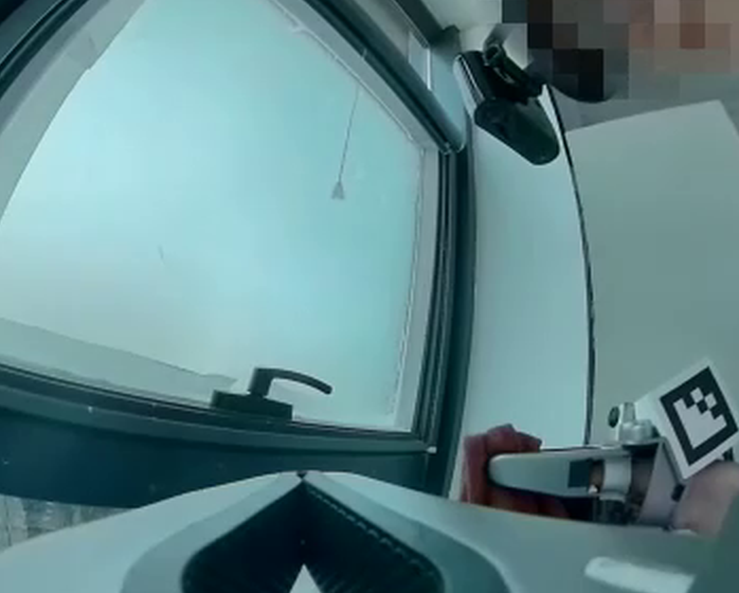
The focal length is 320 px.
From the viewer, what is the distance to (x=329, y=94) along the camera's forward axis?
25.26 inches

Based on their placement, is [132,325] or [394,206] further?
[394,206]

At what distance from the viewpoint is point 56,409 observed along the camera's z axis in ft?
0.569

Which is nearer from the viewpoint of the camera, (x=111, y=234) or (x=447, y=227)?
(x=111, y=234)

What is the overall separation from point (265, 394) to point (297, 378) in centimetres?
9.1

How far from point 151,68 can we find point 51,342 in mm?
396

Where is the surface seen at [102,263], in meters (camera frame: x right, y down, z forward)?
(-0.291, -0.043, 0.277)

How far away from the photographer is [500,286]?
75.2 centimetres

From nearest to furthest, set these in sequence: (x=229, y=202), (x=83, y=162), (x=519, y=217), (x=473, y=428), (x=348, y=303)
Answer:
(x=83, y=162) < (x=229, y=202) < (x=348, y=303) < (x=473, y=428) < (x=519, y=217)

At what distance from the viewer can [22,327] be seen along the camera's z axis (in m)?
0.200

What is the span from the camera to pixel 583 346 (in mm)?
613

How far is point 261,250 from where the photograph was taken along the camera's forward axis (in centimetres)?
45.8

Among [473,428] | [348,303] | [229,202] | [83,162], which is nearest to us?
[83,162]

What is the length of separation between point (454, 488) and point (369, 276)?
19.22 inches

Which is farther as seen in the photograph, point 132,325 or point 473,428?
point 473,428

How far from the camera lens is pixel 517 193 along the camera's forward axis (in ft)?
2.638

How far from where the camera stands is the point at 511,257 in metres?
0.762

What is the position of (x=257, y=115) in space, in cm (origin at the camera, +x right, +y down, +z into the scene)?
(-17.4, -30.9, 48.0)

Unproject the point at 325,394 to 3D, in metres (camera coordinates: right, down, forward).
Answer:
(-0.072, 0.169, 0.529)

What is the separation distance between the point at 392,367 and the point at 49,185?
677mm

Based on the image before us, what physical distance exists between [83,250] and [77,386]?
6.46 inches

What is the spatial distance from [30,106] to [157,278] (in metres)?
0.266

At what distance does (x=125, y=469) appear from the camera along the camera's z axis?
22.0 cm
